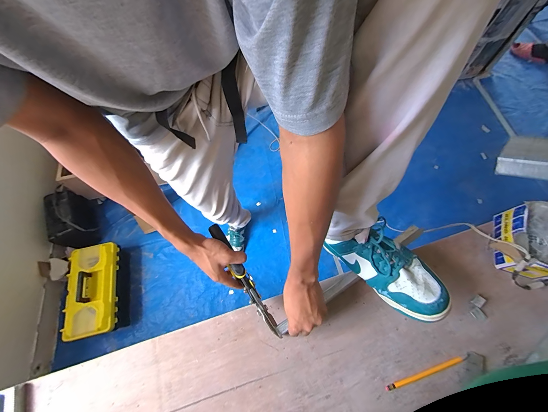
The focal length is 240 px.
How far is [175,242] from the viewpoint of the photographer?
1.339 ft

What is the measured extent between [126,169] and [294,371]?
47.8 centimetres

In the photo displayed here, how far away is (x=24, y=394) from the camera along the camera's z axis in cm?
46.9

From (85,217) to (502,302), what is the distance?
1.679m

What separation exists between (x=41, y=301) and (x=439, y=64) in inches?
66.82

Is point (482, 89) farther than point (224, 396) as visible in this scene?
Yes

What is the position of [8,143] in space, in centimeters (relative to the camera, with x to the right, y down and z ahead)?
(-130.3, -30.8, 115.8)

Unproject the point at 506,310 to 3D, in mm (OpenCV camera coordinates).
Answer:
(480, 215, 488)

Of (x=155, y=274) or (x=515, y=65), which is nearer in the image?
(x=155, y=274)

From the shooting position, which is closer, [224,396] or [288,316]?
[288,316]

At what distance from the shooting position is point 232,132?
483mm

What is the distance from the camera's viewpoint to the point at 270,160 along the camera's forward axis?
4.995 ft

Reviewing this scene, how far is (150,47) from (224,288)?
1161 millimetres

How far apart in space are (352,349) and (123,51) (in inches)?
23.05

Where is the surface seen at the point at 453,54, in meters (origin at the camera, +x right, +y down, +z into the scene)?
(0.150, -0.127, 0.198)

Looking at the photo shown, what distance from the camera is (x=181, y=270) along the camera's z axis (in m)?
1.269

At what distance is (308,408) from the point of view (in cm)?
44.4

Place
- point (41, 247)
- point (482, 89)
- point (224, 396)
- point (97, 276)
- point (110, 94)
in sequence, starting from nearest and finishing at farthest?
point (110, 94)
point (224, 396)
point (97, 276)
point (41, 247)
point (482, 89)

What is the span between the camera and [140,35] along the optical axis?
0.688ft

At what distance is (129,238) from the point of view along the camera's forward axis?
1.342 metres

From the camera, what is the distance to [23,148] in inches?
47.43

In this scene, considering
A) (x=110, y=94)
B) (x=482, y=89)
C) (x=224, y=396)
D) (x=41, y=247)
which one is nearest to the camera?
(x=110, y=94)
